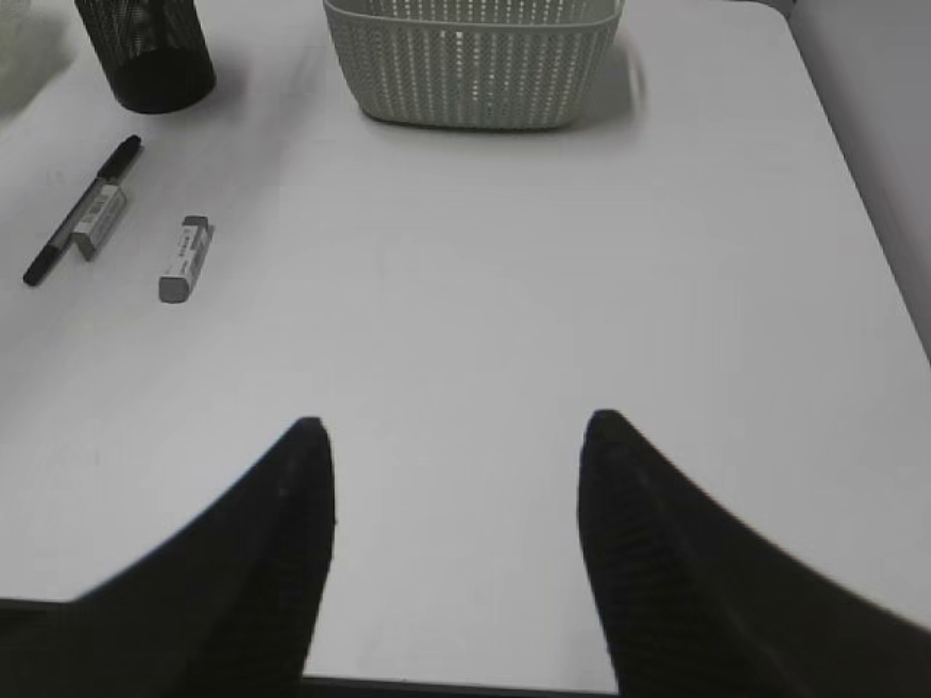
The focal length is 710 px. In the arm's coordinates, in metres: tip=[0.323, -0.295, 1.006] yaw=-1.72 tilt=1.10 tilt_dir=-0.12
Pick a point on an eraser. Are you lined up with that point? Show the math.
Eraser: pixel (179, 279)
Going straight down, the gripper lands: below the image
Offset right in the image ~ -0.162 m
Offset up in the image ~ 0.216 m
Image right, in the arm's axes = (cos(yaw), sin(yaw)) = (cos(-1.72), sin(-1.72)) = (-0.149, -0.989)
Image up, in the arm's axes = (-sin(yaw), cos(yaw)) = (0.989, -0.149)
Move = offset right * image right + offset up * image up = -0.162 * (-0.149, -0.989) + 0.216 * (0.989, -0.149) = (0.238, 0.128) m
Target = tip + move = (0.323, -0.295) + (0.238, 0.128) = (0.561, -0.167) m
Distance to move = sqrt(0.238**2 + 0.128**2) = 0.270 m
Lined up (within 0.02 m)? 0.270 >= 0.02, so no
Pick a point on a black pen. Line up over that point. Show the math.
Black pen: pixel (114, 167)
Going straight down, the gripper lands: below the image
Offset right in the image ~ -0.230 m
Offset up in the image ~ 0.321 m
Image right, in the arm's axes = (cos(yaw), sin(yaw)) = (cos(-1.72), sin(-1.72)) = (-0.149, -0.989)
Image up, in the arm's axes = (-sin(yaw), cos(yaw)) = (0.989, -0.149)
Move = offset right * image right + offset up * image up = -0.230 * (-0.149, -0.989) + 0.321 * (0.989, -0.149) = (0.352, 0.180) m
Target = tip + move = (0.323, -0.295) + (0.352, 0.180) = (0.675, -0.115) m
Distance to move = sqrt(0.352**2 + 0.180**2) = 0.395 m
Lined up before the move (within 0.02 m)? 0.395 >= 0.02, so no
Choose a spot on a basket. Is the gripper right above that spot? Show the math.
Basket: pixel (460, 64)
Going straight down, the gripper lands: below the image
Offset right in the image ~ -0.001 m
Offset up in the image ~ 0.360 m
Image right, in the arm's axes = (cos(yaw), sin(yaw)) = (cos(-1.72), sin(-1.72)) = (-0.149, -0.989)
Image up, in the arm's axes = (-sin(yaw), cos(yaw)) = (0.989, -0.149)
Move = offset right * image right + offset up * image up = -0.001 * (-0.149, -0.989) + 0.360 * (0.989, -0.149) = (0.356, -0.053) m
Target = tip + move = (0.323, -0.295) + (0.356, -0.053) = (0.679, -0.348) m
Distance to move = sqrt(0.356**2 + (-0.053)**2) = 0.360 m
Lined up (within 0.02 m)? 0.360 >= 0.02, so no
